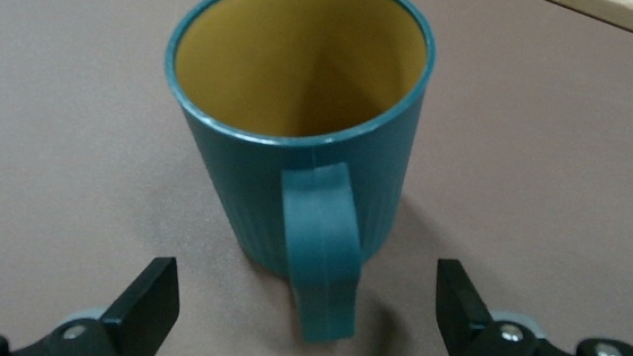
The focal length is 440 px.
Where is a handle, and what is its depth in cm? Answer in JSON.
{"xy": [320, 210], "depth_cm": 10.8}
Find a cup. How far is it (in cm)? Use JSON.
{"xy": [300, 70], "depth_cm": 19.0}
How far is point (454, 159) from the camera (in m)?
0.225
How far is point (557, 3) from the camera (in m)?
0.323
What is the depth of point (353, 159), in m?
0.117
